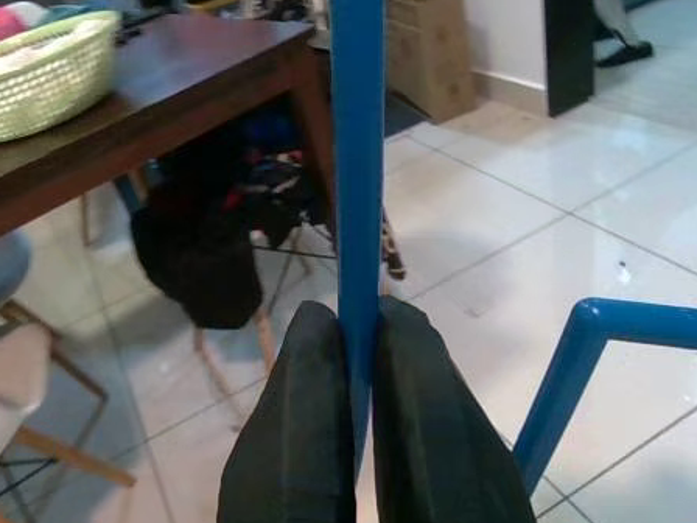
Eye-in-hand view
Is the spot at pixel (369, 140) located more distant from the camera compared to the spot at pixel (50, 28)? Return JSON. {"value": false}
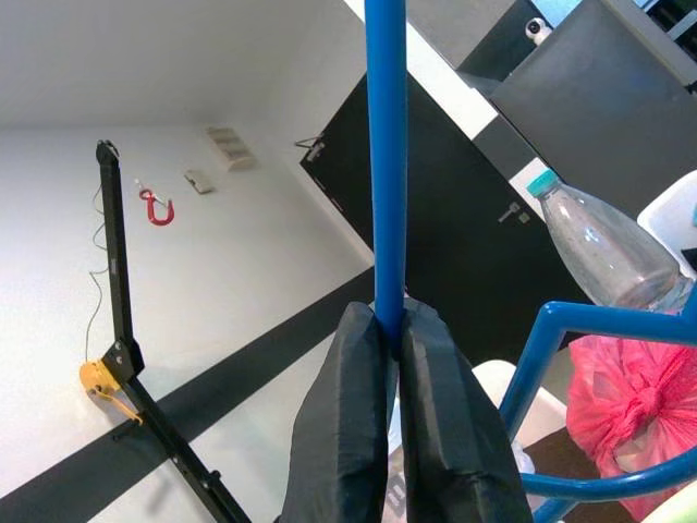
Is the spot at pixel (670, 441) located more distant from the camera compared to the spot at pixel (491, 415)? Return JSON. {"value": true}
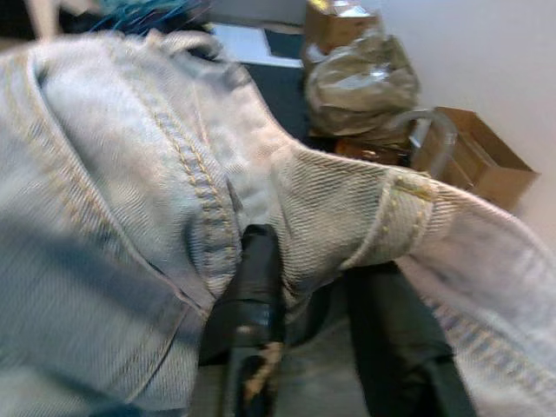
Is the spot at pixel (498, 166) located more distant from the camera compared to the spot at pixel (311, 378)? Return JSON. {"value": true}
